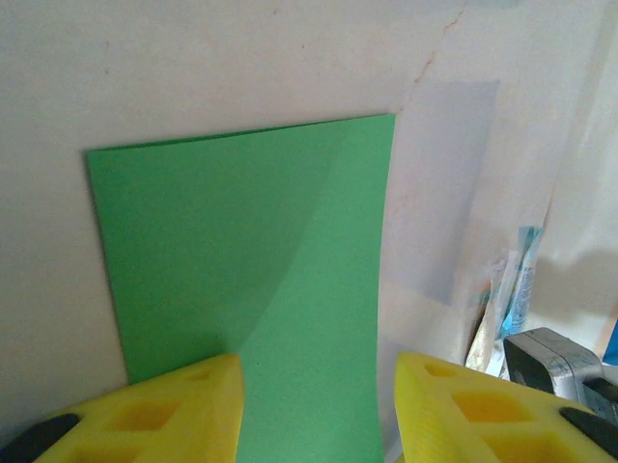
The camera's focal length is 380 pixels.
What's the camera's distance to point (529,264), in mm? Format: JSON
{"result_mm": 482}
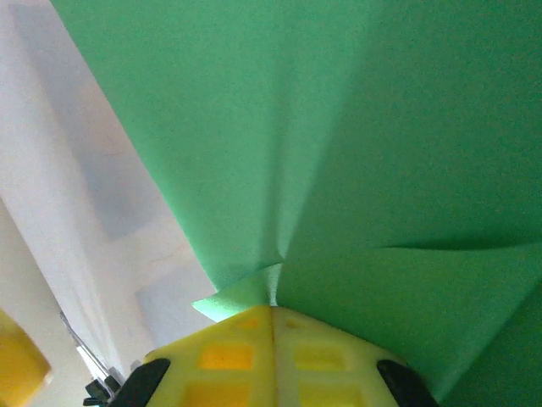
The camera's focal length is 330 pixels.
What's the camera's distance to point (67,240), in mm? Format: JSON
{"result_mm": 259}
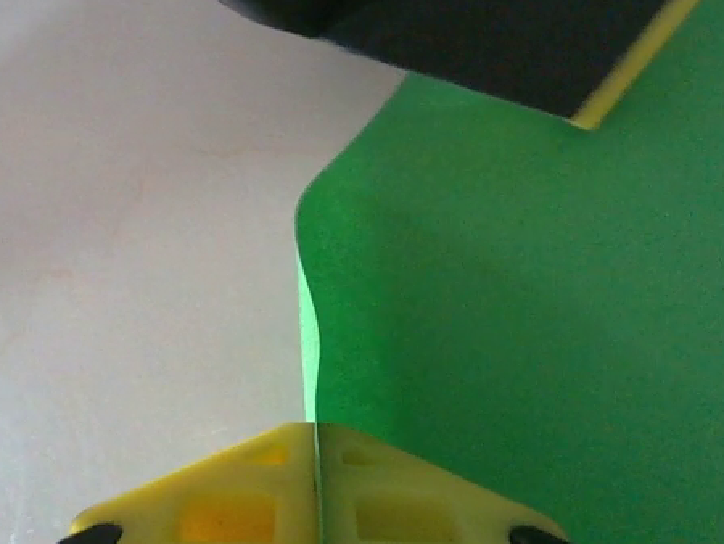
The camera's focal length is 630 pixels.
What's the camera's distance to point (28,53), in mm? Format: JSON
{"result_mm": 192}
